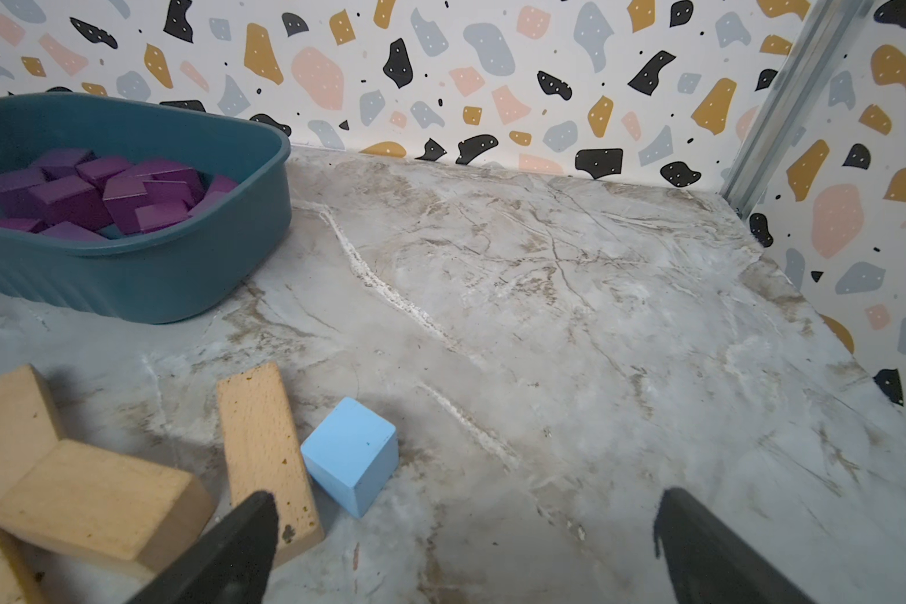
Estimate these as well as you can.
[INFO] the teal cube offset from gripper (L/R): Left by 2 in.
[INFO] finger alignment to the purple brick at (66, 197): Left by 11 in / up by 1 in.
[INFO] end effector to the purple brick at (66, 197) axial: 8 in.
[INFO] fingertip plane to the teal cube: 2 in.
